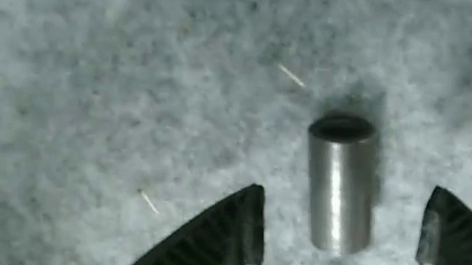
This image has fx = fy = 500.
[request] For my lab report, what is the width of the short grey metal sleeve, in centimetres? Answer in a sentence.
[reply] The width of the short grey metal sleeve is 1.7 cm.
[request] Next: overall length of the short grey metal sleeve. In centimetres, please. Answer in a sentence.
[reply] The longest side of the short grey metal sleeve is approximately 3.9 cm.
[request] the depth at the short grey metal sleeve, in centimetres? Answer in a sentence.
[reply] Relative to the camera, the short grey metal sleeve sits at a depth of 12.9 cm.
